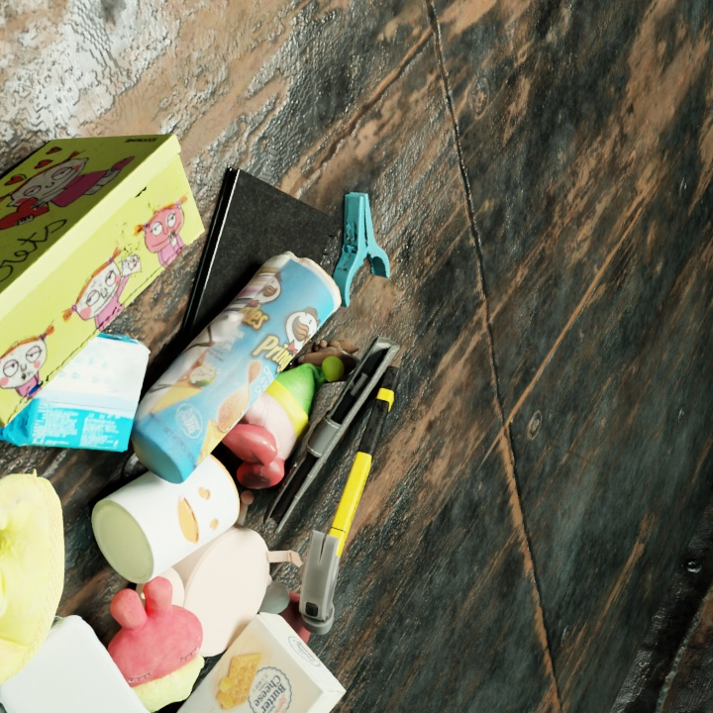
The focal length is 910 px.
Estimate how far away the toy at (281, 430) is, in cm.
86.8
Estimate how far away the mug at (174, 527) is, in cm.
80.0
